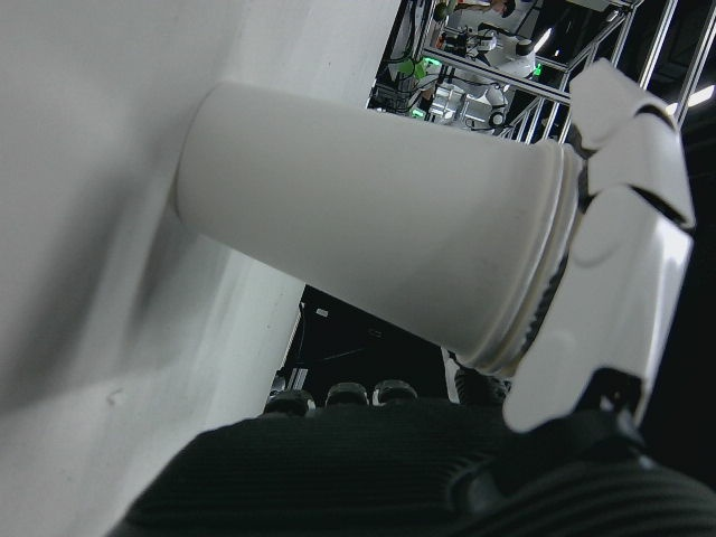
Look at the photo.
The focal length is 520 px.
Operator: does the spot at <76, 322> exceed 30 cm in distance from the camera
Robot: no
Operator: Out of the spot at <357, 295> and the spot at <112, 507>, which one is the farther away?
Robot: the spot at <112, 507>
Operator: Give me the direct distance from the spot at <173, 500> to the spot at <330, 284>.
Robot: 9.2 cm
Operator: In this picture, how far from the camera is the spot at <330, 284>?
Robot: 15.8 cm
